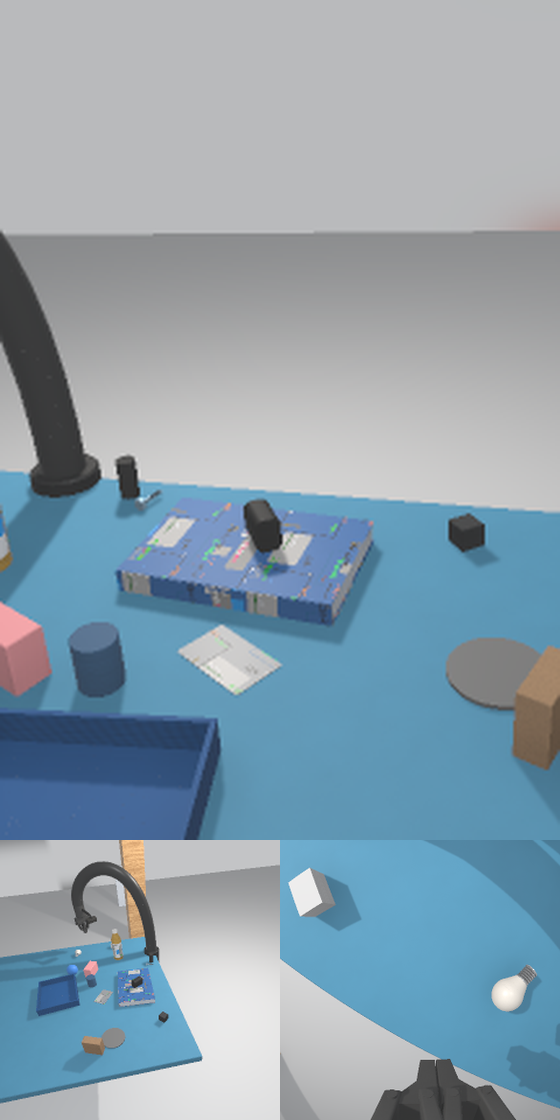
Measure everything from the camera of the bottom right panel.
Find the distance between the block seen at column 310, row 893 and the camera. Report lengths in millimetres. The camera sees the block seen at column 310, row 893 at a depth of 144 mm.
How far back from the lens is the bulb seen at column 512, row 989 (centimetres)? Along the camera's viewing axis, the bulb seen at column 512, row 989 is 17.3 cm out.
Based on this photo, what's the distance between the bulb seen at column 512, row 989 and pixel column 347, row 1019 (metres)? In the real scene, the bulb seen at column 512, row 989 and pixel column 347, row 1019 are separated by 0.863 m, point to point.
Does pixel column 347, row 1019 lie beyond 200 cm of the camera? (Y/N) N
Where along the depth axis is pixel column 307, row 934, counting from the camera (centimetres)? The z-distance from the camera to pixel column 307, row 934 is 18.4 cm.
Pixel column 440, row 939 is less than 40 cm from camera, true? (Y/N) Y
